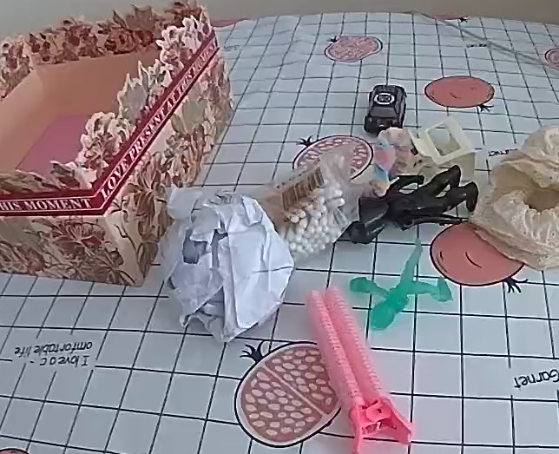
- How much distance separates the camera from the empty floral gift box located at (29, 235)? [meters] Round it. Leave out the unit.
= 0.36
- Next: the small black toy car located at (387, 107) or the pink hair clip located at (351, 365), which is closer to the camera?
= pink hair clip
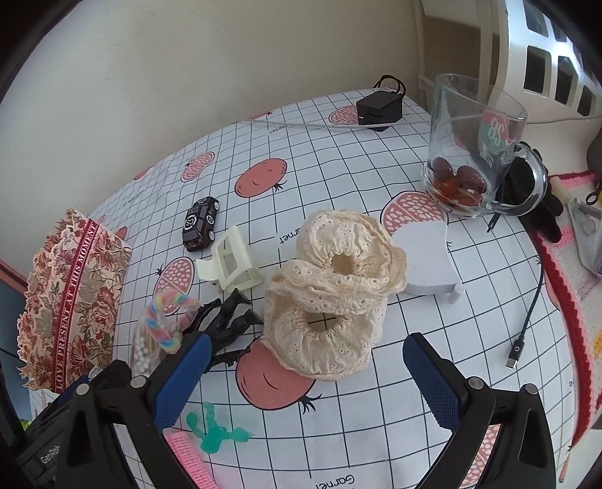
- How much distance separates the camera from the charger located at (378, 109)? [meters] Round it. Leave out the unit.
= 0.23
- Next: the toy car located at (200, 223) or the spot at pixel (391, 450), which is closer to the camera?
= spot at pixel (391, 450)
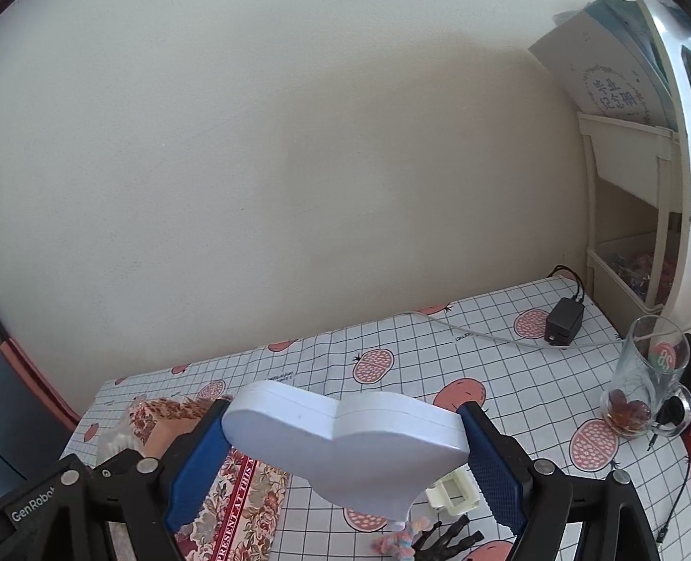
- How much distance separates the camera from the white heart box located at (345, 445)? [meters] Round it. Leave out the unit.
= 0.09
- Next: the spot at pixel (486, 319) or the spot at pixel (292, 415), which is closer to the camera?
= spot at pixel (292, 415)
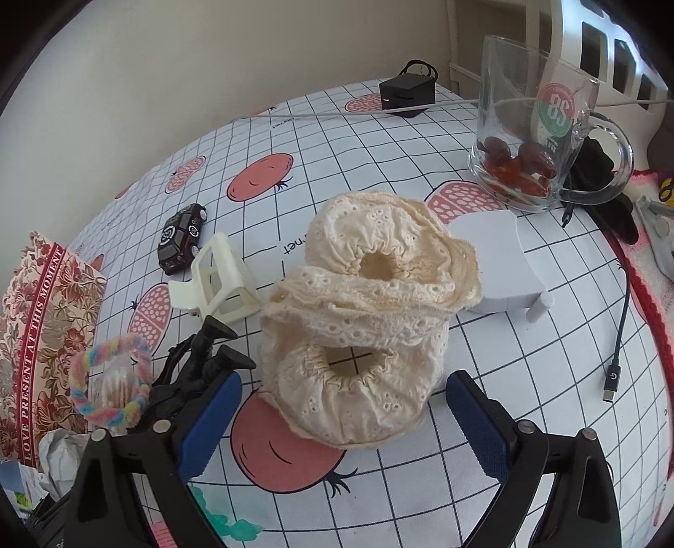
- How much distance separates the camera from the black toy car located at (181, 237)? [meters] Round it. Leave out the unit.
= 0.17
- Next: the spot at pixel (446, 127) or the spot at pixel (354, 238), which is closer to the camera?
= spot at pixel (354, 238)
